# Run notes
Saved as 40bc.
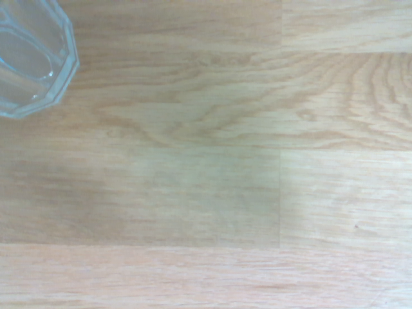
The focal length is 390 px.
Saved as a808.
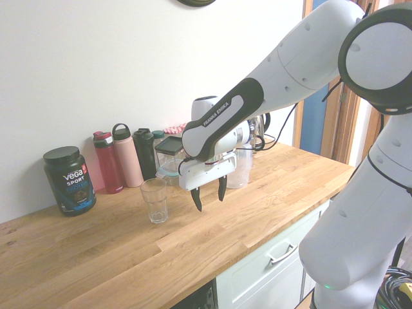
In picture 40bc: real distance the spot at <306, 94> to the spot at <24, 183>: 15.3cm
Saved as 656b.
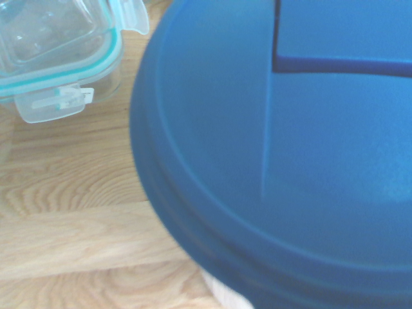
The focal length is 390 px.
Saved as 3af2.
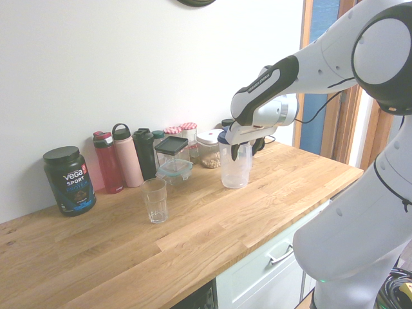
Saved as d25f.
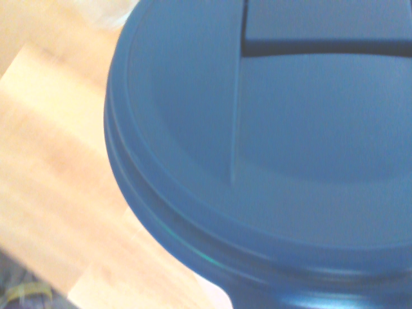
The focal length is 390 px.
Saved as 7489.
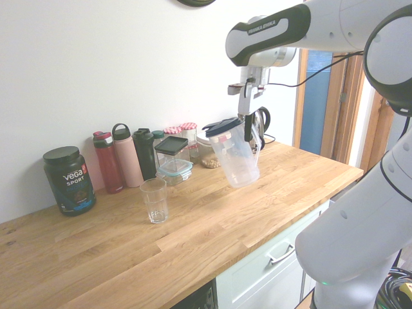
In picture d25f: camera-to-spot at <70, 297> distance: 40.3cm
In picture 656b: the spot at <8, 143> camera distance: 35.1cm
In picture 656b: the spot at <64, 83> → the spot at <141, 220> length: 12.3cm
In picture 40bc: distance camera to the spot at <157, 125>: 20.3cm
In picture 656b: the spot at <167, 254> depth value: 30.2cm
